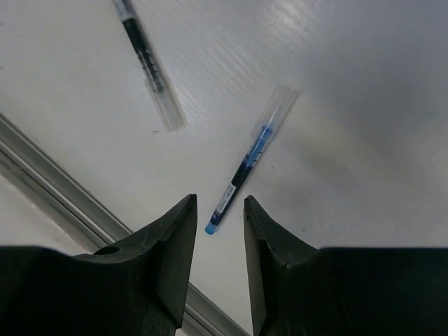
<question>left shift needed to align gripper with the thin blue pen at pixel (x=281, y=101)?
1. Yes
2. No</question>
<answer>2</answer>
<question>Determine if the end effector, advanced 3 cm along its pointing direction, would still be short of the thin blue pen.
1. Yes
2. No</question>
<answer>1</answer>
